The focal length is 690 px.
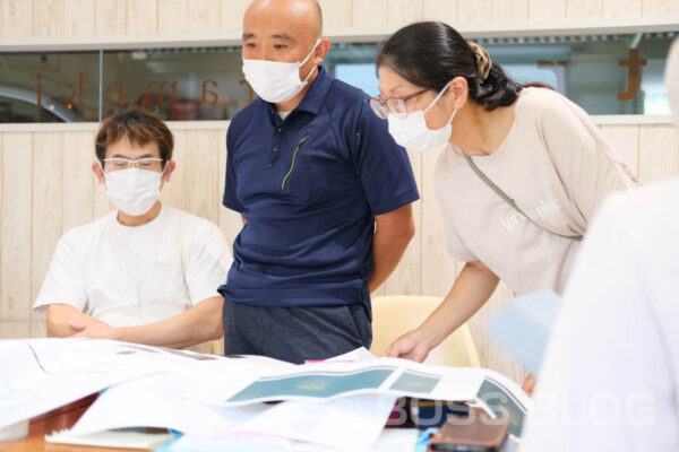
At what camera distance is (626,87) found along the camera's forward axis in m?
2.39

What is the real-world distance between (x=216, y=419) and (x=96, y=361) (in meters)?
0.28

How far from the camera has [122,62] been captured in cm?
276

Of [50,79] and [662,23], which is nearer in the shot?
[662,23]

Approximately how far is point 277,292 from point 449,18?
1.40 m

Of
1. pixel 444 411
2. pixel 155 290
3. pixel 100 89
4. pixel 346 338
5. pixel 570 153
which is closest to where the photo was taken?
pixel 444 411

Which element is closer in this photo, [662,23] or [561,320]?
[561,320]

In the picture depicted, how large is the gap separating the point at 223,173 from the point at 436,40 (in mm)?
1450

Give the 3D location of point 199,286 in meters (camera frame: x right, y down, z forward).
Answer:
(-0.42, 0.18, 2.09)

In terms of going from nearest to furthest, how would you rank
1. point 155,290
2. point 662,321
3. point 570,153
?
point 662,321 → point 570,153 → point 155,290

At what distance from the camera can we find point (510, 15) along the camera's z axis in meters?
2.45

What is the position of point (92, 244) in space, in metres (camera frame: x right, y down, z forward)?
(-0.79, 0.06, 2.20)

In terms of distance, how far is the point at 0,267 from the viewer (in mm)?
2777

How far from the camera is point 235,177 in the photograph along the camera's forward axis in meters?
1.91

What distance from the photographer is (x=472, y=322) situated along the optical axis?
8.07ft

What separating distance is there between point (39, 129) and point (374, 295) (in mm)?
1502

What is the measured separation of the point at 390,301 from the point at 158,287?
0.73 metres

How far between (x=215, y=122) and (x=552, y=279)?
164 centimetres

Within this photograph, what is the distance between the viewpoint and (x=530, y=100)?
1340 millimetres

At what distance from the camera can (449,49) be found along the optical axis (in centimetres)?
136

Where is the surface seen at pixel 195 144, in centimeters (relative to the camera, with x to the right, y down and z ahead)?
(-56, -32, 265)

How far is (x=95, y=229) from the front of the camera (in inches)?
88.1

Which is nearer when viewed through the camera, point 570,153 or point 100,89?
point 570,153
